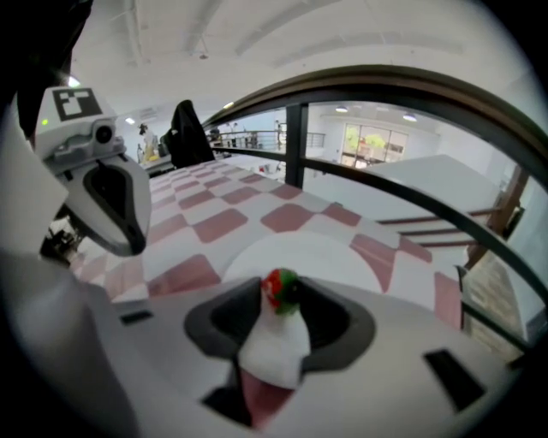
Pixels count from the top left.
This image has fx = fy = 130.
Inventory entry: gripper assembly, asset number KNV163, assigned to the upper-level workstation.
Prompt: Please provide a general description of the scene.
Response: A gripper holds a small red and green object above a table with a checkered covering. Another gripper-like device is visible on the left, and a dark railing runs along the right. Beyond the railing is a bright, white-walled interior with ceiling lights.

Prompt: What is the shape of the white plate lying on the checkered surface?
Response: The plate appears to be round.

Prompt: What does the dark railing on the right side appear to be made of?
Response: Dark painted metal, apparently

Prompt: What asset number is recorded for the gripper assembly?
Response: KNV163

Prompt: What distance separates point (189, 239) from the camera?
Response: 17.0 cm

